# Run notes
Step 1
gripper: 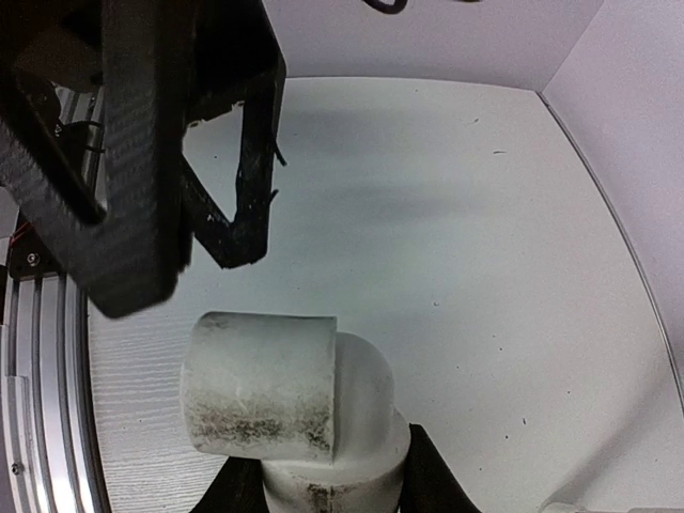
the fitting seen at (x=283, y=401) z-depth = 6.3 cm
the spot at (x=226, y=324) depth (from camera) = 7.2 cm
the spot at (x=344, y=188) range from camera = 39.1 cm
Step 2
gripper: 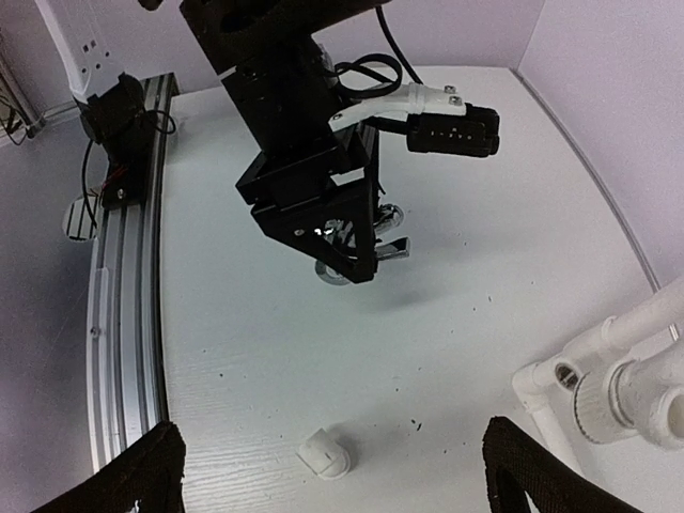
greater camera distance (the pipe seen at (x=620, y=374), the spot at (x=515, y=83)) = the spot at (x=515, y=83)
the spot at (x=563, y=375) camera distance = 23.8 cm
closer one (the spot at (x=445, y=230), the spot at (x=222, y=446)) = the spot at (x=222, y=446)
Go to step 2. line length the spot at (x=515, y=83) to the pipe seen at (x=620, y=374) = 72.9 cm
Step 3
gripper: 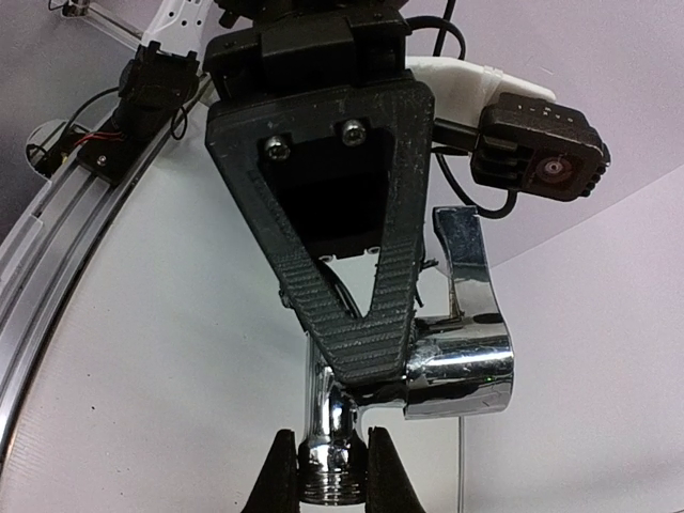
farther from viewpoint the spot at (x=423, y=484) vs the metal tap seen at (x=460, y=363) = the spot at (x=423, y=484)
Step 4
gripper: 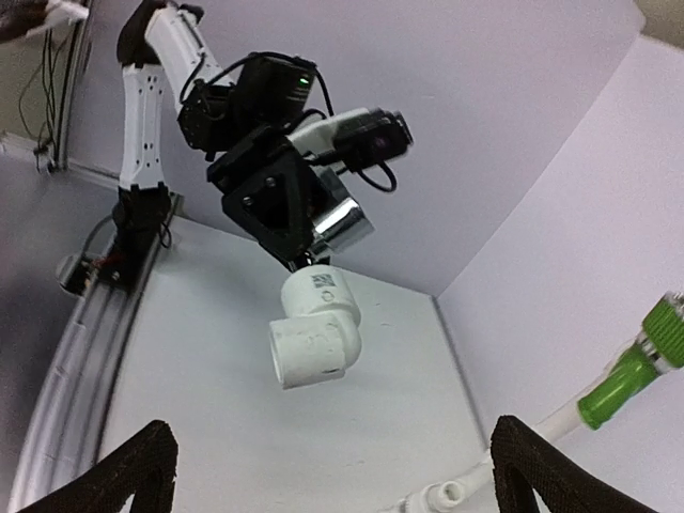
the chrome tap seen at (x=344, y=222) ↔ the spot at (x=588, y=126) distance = 83.6 cm
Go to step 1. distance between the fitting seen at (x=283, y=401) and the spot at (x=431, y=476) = 3.7 cm
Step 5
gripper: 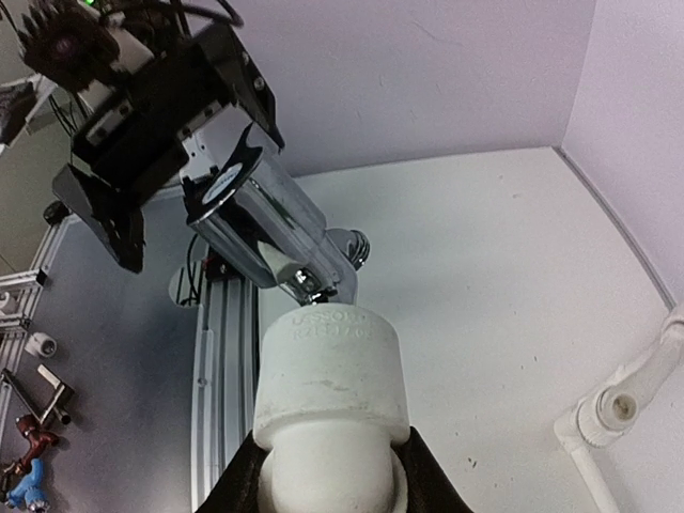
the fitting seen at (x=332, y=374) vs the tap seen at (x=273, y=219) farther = the tap
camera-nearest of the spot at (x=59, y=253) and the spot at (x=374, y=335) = the spot at (x=374, y=335)
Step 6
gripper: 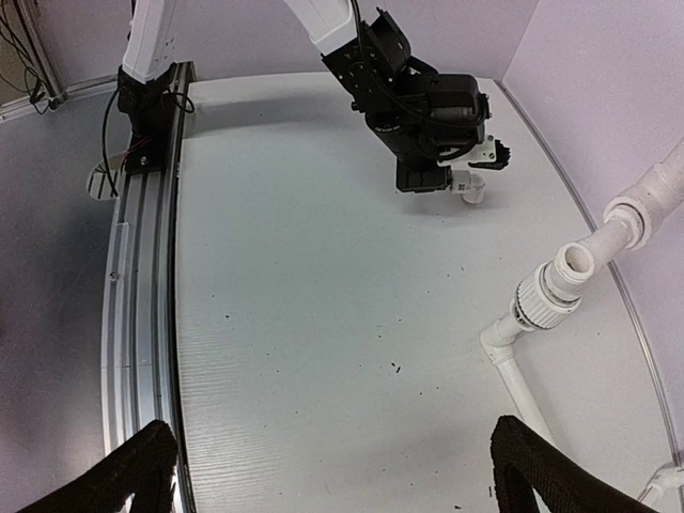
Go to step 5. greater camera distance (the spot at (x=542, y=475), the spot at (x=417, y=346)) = the spot at (x=417, y=346)
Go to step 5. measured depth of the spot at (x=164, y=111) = 19.1 cm
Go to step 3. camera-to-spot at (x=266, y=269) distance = 52.4 cm
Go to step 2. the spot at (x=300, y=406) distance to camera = 35.6 cm
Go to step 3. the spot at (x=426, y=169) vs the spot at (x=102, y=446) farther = the spot at (x=102, y=446)
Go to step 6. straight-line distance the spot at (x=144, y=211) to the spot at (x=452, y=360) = 46.7 cm
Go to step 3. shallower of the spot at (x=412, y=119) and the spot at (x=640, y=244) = the spot at (x=412, y=119)
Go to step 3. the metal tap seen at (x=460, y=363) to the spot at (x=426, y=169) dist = 5.0 cm
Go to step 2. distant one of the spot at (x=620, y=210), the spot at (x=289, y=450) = the spot at (x=620, y=210)
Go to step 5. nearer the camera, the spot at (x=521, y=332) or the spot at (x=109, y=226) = the spot at (x=109, y=226)
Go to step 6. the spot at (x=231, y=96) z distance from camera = 63.9 cm
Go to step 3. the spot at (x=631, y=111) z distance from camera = 49.2 cm
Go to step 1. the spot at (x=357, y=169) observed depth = 40.7 cm
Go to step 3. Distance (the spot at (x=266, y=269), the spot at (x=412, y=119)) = 45.0 cm
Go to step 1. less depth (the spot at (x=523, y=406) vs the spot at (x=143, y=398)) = the spot at (x=143, y=398)
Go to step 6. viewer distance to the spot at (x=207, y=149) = 56.6 cm
